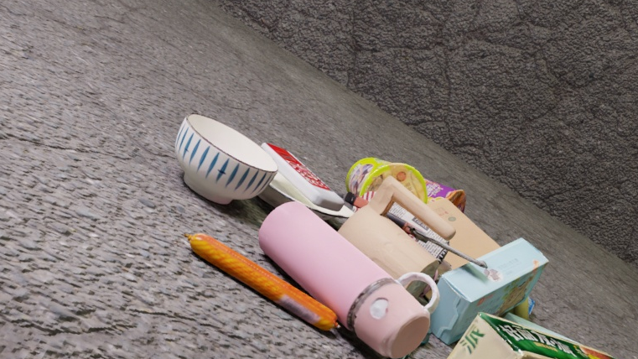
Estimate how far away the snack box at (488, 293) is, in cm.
93.6
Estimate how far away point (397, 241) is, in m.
0.843
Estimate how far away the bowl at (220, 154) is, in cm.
86.5
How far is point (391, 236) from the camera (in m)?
0.994
